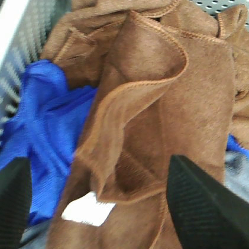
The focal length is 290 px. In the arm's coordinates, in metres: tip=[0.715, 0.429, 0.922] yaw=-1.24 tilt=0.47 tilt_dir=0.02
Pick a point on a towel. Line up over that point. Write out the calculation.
Towel: at (158, 107)
Spot straight below the gripper: (87, 167)
Offset right in the image ≈ 0.074 m
Offset up in the image ≈ 0.038 m
Image right, in the arm's axes = (cos(yaw), sin(yaw)) = (cos(-1.24), sin(-1.24)) = (0.325, -0.946)
Image up, in the arm's axes = (-sin(yaw), cos(yaw)) = (0.946, 0.325)
Move = offset right * image right + offset up * image up = 0.074 * (0.325, -0.946) + 0.038 * (0.946, 0.325) = (0.060, -0.058) m
Goal = tip + move = (0.715, 0.429) + (0.060, -0.058) = (0.775, 0.371) m
Distance to move = sqrt(0.060^2 + (-0.058)^2) = 0.083 m
Lined up to begin with (within 0.02 m)? 0.083 >= 0.02, so no
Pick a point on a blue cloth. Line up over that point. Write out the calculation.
Blue cloth: at (46, 131)
Spot straight below the gripper: (87, 167)
Offset right in the image ≈ -0.022 m
Offset up in the image ≈ 0.017 m
Image right, in the arm's axes = (cos(yaw), sin(yaw)) = (cos(-1.24), sin(-1.24)) = (0.325, -0.946)
Image up, in the arm's axes = (-sin(yaw), cos(yaw)) = (0.946, 0.325)
Move = offset right * image right + offset up * image up = -0.022 * (0.325, -0.946) + 0.017 * (0.946, 0.325) = (0.009, 0.026) m
Goal = tip + move = (0.715, 0.429) + (0.009, 0.026) = (0.724, 0.455) m
Distance to move = sqrt(0.009^2 + 0.026^2) = 0.028 m
Lined up to begin with (within 0.02 m)? 0.028 >= 0.02, so no
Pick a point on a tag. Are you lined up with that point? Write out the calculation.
Tag: at (87, 211)
Spot straight below the gripper: (87, 167)
Offset right in the image ≈ 0.007 m
Offset up in the image ≈ -0.035 m
Image right, in the arm's axes = (cos(yaw), sin(yaw)) = (cos(-1.24), sin(-1.24)) = (0.325, -0.946)
Image up, in the arm's axes = (-sin(yaw), cos(yaw)) = (0.946, 0.325)
Move = offset right * image right + offset up * image up = 0.007 * (0.325, -0.946) + (-0.035) * (0.946, 0.325) = (-0.031, -0.018) m
Goal = tip + move = (0.715, 0.429) + (-0.031, -0.018) = (0.684, 0.411) m
Distance to move = sqrt((-0.031)^2 + (-0.018)^2) = 0.036 m
Lined up (within 0.02 m)? 0.036 >= 0.02, so no
